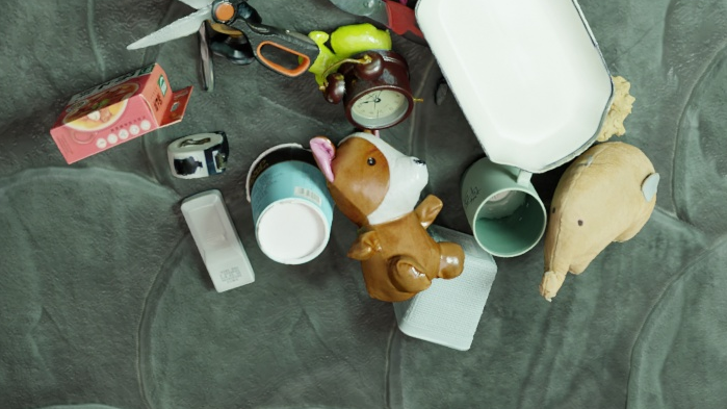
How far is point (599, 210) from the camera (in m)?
1.02
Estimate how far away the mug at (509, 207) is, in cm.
108.0
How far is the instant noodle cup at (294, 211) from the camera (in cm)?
106.1
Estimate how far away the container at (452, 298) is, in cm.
112.8
